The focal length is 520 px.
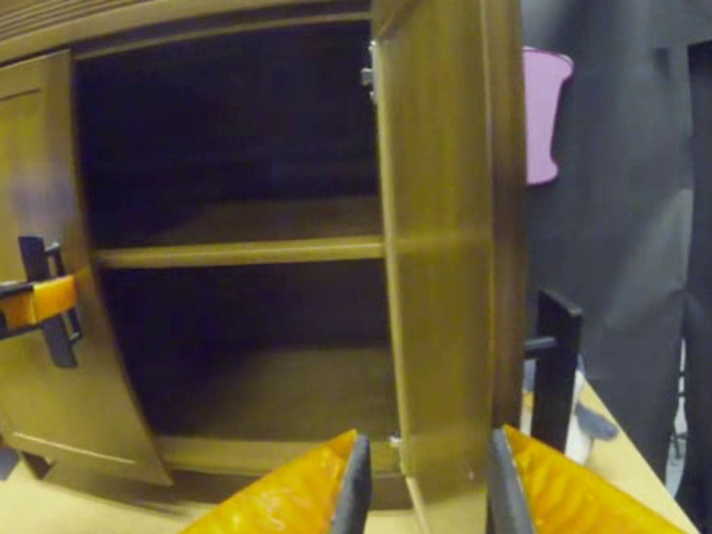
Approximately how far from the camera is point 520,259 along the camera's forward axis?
0.447ft

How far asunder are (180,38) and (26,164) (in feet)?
0.69

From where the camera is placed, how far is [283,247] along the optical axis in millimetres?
466

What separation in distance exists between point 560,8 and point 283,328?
97.6cm

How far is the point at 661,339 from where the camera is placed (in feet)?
3.52

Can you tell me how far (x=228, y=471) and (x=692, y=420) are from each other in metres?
1.04

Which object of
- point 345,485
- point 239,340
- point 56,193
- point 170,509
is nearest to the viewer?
point 345,485

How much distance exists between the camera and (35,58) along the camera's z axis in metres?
0.40

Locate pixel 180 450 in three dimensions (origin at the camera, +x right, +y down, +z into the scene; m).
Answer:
(-0.236, 0.272, 0.604)

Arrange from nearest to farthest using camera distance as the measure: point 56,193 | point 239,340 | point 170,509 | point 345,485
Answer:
point 345,485 < point 56,193 < point 170,509 < point 239,340

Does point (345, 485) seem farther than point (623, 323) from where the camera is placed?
No

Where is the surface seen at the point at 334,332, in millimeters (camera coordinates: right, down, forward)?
(-39, 131, 884)

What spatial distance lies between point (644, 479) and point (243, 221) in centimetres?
62.2

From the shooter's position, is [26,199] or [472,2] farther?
[26,199]

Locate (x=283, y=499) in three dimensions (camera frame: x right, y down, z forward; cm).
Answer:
(-1.9, 6.3, 11.1)

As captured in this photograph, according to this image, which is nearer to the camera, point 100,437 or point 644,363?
point 100,437

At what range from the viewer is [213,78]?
2.397 ft

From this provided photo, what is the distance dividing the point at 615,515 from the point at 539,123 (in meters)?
1.06

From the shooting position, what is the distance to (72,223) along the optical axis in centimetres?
43.9

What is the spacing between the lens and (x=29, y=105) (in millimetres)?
408

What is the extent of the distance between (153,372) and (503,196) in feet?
2.63

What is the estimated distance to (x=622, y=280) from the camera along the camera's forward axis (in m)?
1.08

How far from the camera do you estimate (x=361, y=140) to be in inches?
29.26
